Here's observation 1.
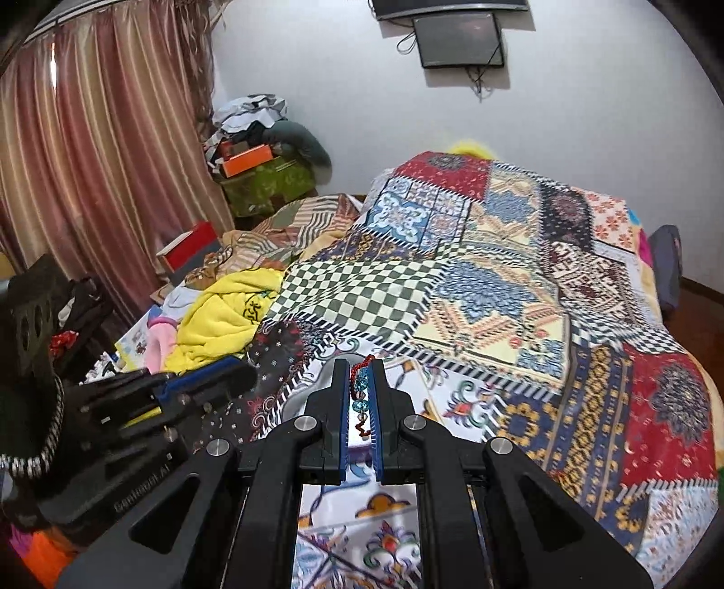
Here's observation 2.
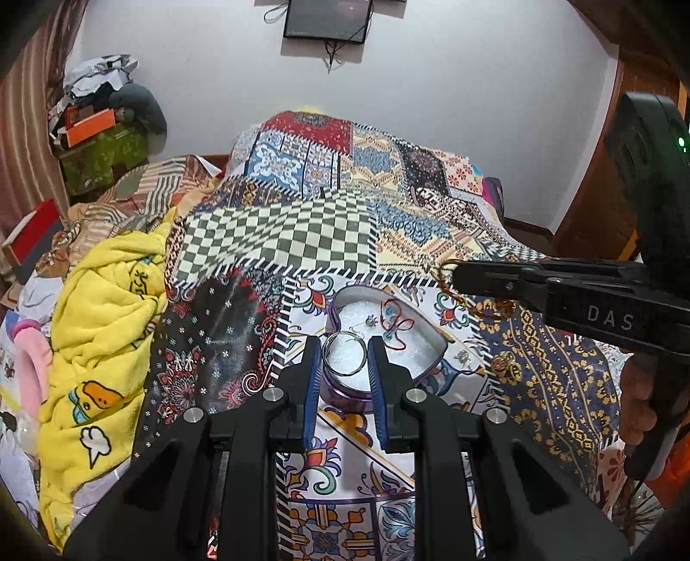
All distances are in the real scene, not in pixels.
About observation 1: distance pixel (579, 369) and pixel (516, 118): around 1.292 meters
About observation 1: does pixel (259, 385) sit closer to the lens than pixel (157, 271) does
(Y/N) Y
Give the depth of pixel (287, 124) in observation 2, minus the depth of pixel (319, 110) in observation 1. -0.806 meters
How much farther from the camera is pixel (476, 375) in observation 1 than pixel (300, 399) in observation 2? 0.162 meters
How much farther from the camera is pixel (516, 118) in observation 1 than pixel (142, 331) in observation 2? 0.670 meters
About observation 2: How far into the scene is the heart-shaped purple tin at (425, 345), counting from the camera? around 0.200 meters
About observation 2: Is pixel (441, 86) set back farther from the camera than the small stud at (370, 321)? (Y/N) Y
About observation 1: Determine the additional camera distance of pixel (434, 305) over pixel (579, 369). around 0.109 meters
